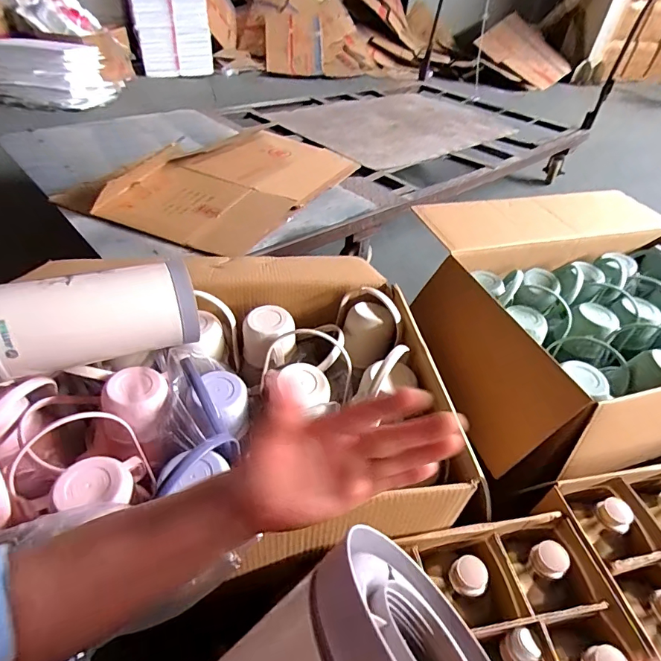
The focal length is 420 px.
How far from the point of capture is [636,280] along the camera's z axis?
39.79 inches

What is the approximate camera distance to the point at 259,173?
146.9 centimetres

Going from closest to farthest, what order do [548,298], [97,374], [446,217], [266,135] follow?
[97,374] < [548,298] < [446,217] < [266,135]

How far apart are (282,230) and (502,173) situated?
45.21 inches

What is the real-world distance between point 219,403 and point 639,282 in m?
1.01

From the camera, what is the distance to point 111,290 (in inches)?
23.68

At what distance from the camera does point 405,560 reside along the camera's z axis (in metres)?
0.29

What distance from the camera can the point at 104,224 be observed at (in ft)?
3.98

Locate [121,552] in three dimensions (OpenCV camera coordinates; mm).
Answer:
(-146, 155, 292)

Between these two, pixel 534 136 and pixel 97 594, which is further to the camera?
pixel 534 136

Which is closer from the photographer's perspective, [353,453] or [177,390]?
[353,453]

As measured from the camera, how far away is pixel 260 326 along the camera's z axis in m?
0.76

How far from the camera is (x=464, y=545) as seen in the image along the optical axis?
2.011 ft

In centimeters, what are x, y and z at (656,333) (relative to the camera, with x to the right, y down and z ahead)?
(69.8, 0.6, 89.7)

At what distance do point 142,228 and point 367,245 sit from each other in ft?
2.43

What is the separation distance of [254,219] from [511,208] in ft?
2.32

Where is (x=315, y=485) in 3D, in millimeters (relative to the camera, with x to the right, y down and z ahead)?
(-10, 108, 290)

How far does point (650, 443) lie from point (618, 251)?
1.790ft

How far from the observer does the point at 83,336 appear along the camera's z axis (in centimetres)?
60.2

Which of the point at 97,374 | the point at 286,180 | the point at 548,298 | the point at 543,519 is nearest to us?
the point at 543,519

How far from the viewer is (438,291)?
0.94m

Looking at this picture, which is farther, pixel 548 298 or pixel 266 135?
pixel 266 135

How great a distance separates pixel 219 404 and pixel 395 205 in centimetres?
106.5
